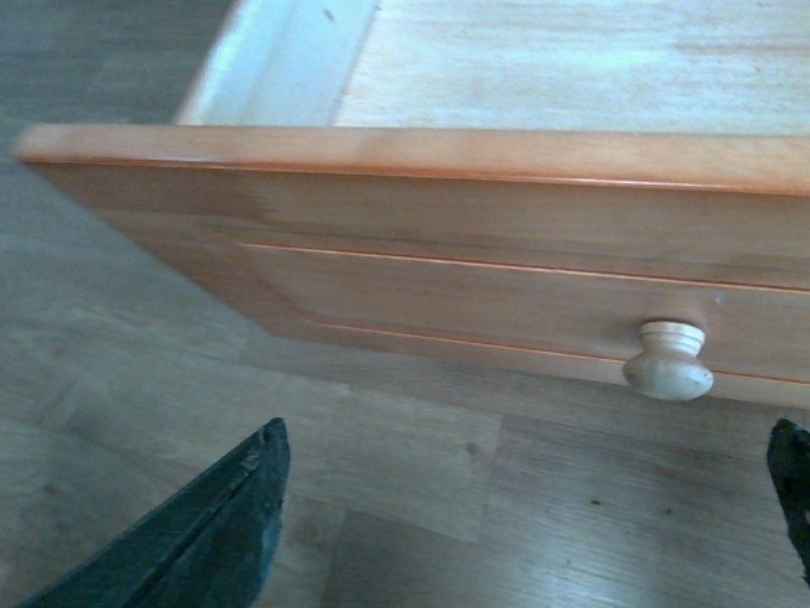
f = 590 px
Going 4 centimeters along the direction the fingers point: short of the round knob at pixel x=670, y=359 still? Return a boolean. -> True
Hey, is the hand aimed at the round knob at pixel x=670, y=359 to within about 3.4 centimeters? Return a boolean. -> False
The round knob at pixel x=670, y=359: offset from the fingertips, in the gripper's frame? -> 4.8 centimeters to the right; 2.5 centimeters down; 5.7 centimeters forward
